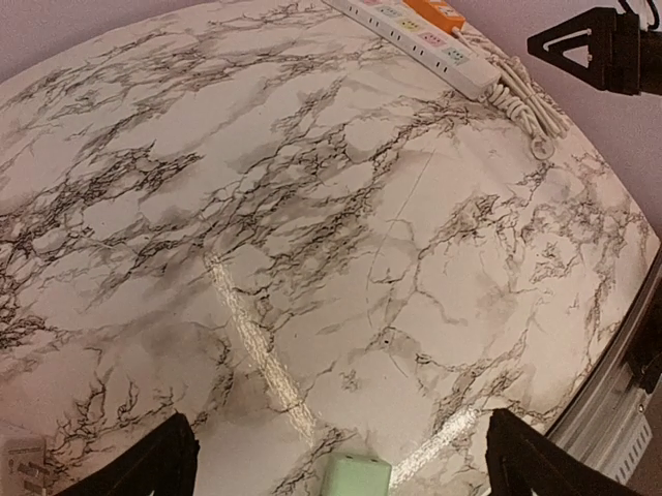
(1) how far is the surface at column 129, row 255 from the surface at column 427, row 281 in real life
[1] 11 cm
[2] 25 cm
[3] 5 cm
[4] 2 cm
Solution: 2
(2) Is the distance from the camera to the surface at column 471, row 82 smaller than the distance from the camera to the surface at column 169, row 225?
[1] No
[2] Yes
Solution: 1
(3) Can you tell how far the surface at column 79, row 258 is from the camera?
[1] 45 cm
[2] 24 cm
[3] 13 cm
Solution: 2
